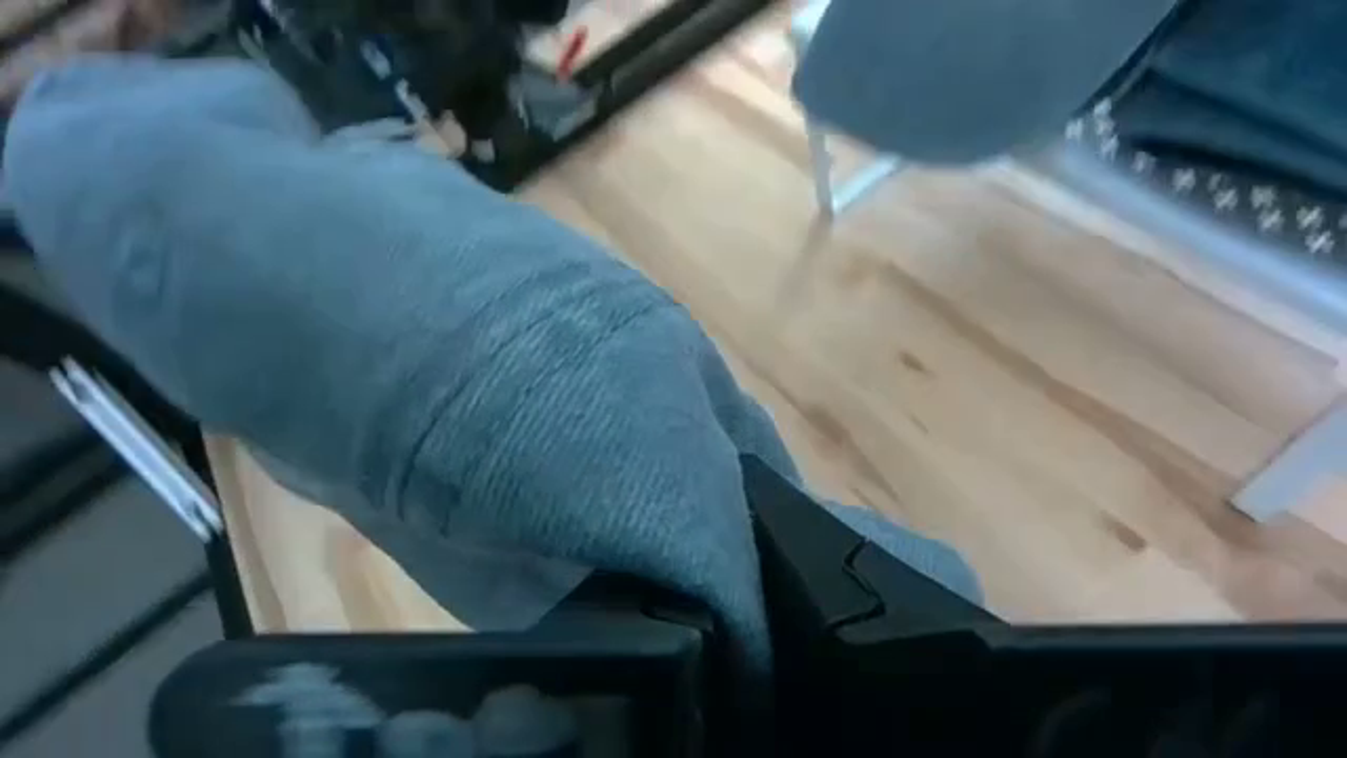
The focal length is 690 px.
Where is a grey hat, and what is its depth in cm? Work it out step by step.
Pixel: (952, 81)
Edge pixels: (794, 82), (1108, 82)
Size in pixels = 1108 - 794 = 314 px
Physical size ≈ 12.8 cm
Depth = focal length · physical size / size in pixels = 690 · 12.8 / 314 = 28.1 cm
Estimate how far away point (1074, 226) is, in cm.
44.5
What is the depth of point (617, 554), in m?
0.070
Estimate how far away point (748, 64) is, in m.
0.622
